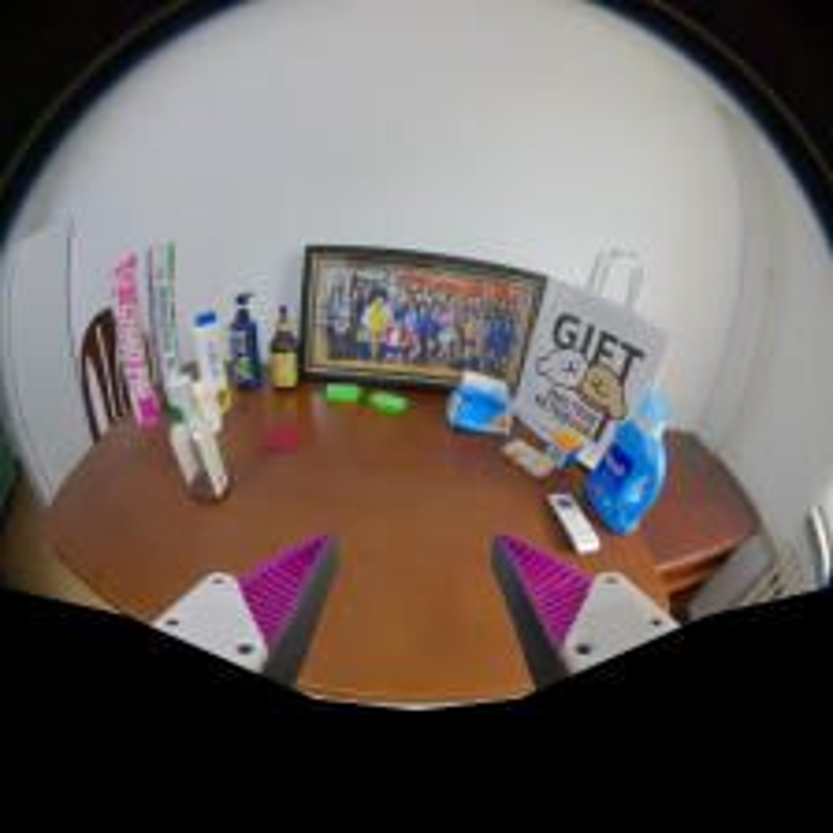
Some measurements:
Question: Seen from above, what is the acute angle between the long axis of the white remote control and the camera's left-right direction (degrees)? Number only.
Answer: 84

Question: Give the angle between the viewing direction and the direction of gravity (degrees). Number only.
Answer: 58

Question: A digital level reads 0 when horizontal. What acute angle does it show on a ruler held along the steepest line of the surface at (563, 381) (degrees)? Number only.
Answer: 87

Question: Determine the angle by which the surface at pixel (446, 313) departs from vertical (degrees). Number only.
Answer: 10

